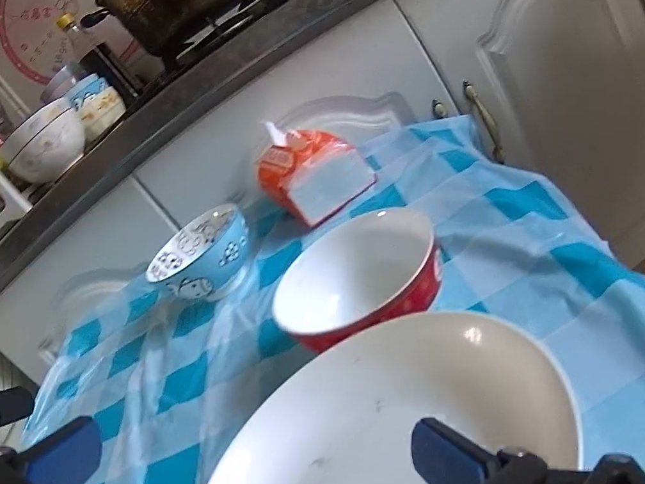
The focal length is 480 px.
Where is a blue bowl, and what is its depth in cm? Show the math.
Location: (201, 262)
Edge pixels: (172, 293), (245, 220)
Size in pixels = √((245 − 172)² + (293 − 220)²) = 103 px
Real size ≈ 9.8 cm
Depth = focal length × real size ÷ size in pixels = 480 × 9.8 ÷ 103 = 45.7 cm
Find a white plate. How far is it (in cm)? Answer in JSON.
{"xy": [390, 425], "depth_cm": 21.4}
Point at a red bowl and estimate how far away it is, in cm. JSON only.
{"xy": [358, 278], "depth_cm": 32.2}
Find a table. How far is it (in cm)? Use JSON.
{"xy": [581, 271], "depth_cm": 22.5}
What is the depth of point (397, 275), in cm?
30.1
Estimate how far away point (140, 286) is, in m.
0.64
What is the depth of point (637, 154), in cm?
56.1
